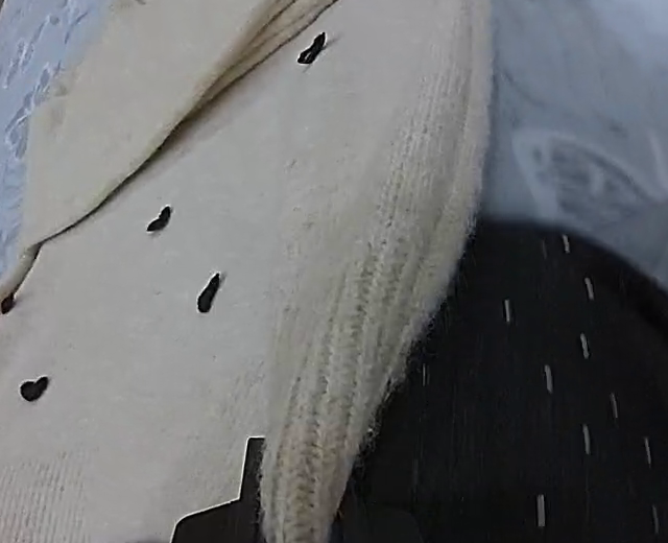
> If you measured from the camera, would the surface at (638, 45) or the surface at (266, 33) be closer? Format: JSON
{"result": "surface at (638, 45)"}
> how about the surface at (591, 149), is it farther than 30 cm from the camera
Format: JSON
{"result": false}
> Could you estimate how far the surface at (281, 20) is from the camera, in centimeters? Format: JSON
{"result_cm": 31.8}
